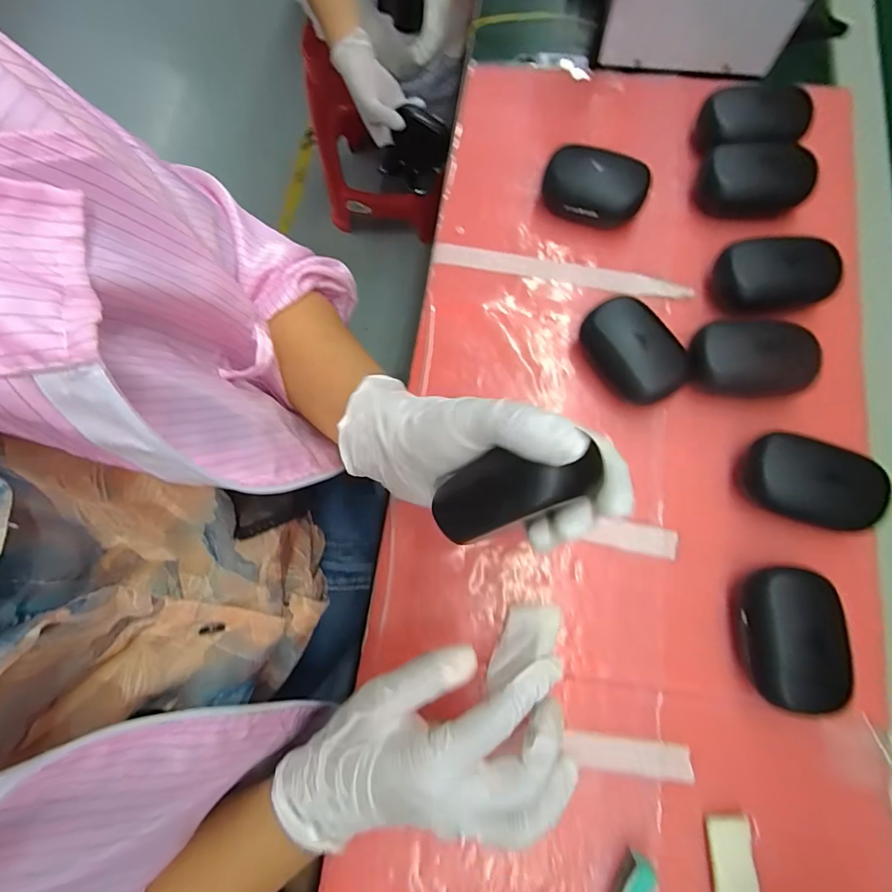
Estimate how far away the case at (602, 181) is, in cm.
36.7
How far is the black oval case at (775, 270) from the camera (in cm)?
33.3
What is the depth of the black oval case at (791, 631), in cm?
28.0
